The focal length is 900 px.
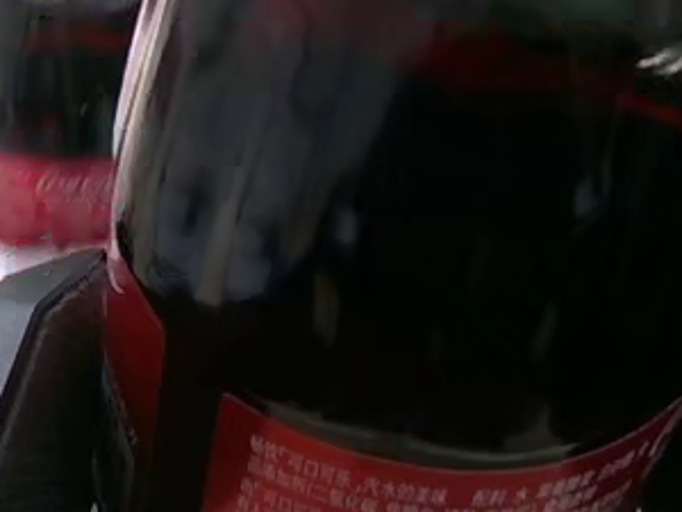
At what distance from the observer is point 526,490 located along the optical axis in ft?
0.216

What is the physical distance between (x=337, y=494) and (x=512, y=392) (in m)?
0.014

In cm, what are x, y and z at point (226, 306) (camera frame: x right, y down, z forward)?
(-0.8, 0.3, 6.3)

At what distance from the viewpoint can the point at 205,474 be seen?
0.069 m

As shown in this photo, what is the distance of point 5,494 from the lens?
0.208 ft

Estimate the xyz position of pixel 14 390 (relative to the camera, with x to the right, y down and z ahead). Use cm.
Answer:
(-2.5, 1.0, 6.9)

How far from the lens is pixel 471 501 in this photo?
0.065 m

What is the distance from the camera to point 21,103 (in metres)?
0.157

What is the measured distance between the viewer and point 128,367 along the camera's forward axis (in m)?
0.072

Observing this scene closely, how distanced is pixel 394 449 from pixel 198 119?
0.027m

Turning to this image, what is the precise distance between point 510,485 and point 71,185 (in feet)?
0.397

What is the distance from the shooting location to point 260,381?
0.064 m

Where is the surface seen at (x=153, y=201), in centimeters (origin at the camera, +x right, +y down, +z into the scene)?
(-1.4, -0.4, 6.6)

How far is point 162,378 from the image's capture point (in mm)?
68

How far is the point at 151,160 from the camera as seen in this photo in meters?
0.065
